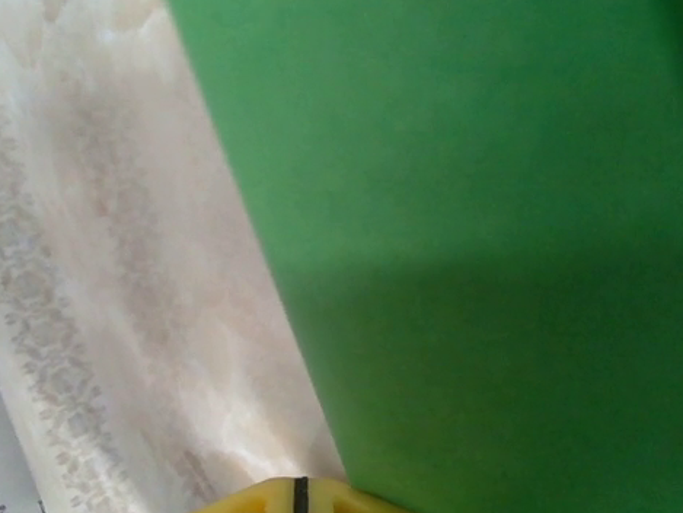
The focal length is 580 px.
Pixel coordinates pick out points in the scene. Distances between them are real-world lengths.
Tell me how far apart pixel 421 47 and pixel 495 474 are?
0.046 meters

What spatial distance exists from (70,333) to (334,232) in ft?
0.568

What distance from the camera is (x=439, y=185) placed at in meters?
0.058

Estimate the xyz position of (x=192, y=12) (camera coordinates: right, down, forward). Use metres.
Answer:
(-0.021, -0.034, 0.081)

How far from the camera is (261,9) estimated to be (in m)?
0.070

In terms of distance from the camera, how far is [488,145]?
0.173 ft

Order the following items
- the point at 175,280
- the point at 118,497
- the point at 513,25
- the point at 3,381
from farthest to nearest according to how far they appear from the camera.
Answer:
the point at 3,381 → the point at 118,497 → the point at 175,280 → the point at 513,25

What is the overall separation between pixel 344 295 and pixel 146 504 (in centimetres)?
17.1

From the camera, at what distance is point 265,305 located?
0.300 ft

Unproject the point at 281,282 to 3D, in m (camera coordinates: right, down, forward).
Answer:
(-0.009, 0.004, 0.084)

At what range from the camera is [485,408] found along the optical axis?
0.063 metres

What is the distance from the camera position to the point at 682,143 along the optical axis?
1.65 inches

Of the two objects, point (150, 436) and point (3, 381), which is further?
point (3, 381)

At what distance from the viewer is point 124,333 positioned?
0.511 feet

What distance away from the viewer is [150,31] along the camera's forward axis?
93 mm

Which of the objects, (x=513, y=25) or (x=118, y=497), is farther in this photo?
(x=118, y=497)

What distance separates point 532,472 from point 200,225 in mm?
67

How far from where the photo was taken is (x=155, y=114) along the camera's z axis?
10.1 cm

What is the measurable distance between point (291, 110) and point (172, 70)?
0.032 m

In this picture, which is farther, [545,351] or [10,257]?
[10,257]

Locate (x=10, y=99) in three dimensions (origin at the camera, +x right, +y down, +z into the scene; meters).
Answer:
(-0.102, -0.048, 0.171)

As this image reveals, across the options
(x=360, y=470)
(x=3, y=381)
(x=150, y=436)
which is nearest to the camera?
(x=360, y=470)

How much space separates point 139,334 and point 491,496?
0.107m
